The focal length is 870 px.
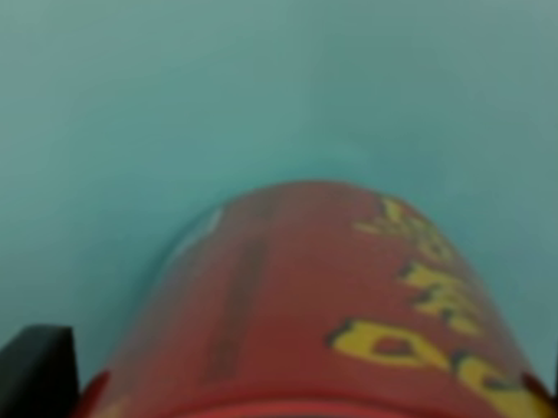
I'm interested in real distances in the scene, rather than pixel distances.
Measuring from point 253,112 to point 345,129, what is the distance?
0.02 meters

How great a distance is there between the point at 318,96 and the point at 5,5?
58mm

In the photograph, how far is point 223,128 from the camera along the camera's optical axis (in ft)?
0.53

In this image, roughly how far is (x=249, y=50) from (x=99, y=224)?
0.141 feet

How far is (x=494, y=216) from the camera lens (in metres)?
0.16

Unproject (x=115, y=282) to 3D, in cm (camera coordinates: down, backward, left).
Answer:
(1.4, -16.6, 3.1)

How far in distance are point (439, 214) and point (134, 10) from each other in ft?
0.22

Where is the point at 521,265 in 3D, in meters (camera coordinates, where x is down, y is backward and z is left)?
(0.010, -0.165, -0.045)

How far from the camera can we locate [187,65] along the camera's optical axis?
0.16 m

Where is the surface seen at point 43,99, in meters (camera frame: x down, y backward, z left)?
(-0.020, -0.156, 0.042)

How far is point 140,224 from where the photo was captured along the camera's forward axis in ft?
0.54

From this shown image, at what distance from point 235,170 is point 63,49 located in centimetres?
3.8

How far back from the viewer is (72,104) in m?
0.16

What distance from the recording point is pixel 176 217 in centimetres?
16.4

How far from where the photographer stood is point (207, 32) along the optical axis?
15.4 cm

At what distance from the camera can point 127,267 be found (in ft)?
0.54

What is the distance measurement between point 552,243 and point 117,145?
0.269ft

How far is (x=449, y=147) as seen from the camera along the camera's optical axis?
0.16 metres
